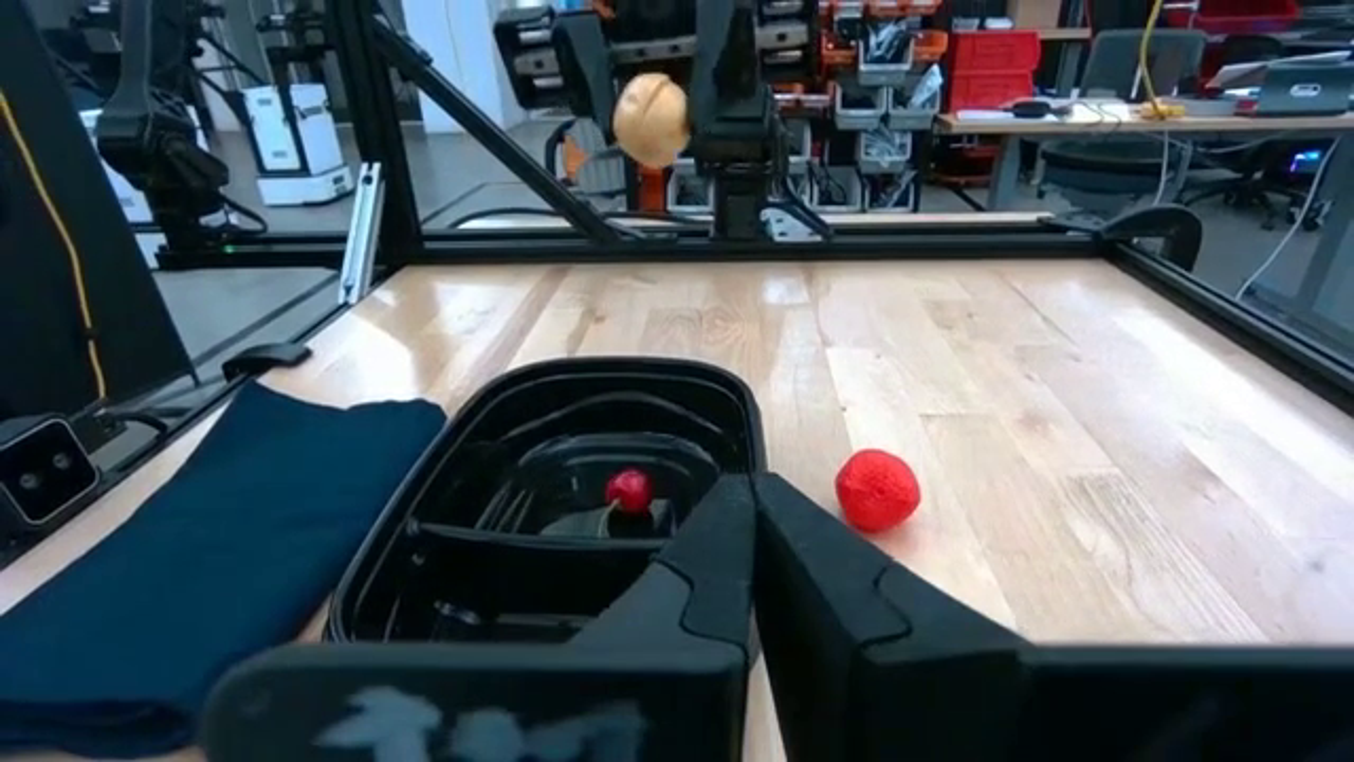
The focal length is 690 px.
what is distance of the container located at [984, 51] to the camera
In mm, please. About 2047mm
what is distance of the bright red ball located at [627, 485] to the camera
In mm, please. About 339mm
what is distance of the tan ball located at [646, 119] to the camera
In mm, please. About 334mm
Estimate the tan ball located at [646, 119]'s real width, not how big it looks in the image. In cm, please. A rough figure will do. About 4cm
